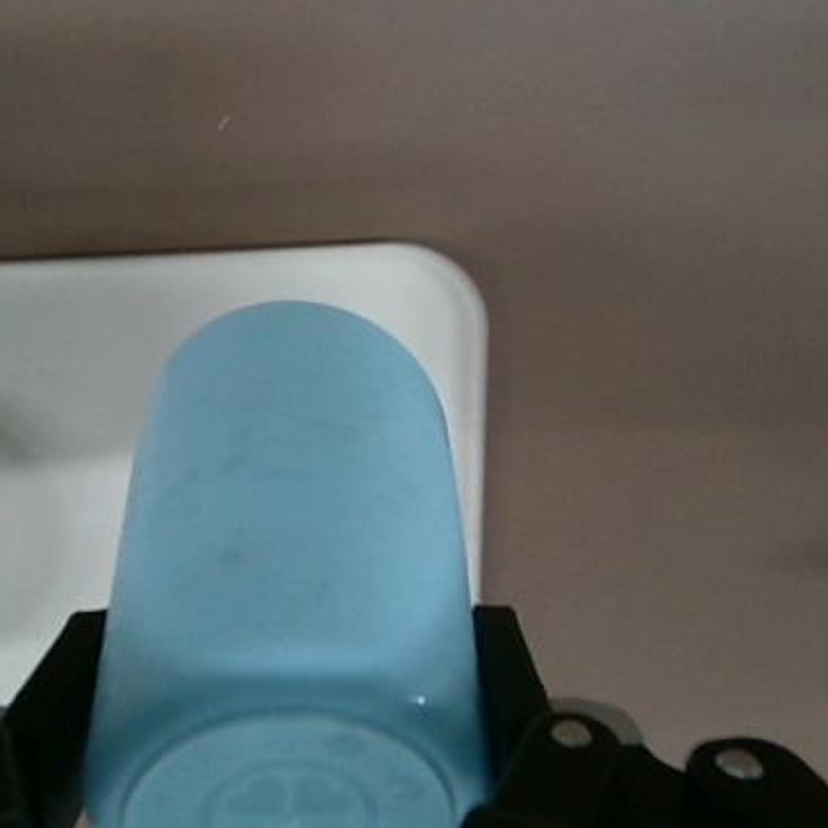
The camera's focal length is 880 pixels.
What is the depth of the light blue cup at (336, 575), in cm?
14.5
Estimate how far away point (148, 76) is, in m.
0.285
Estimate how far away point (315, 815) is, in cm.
12.3
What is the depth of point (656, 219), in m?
0.314
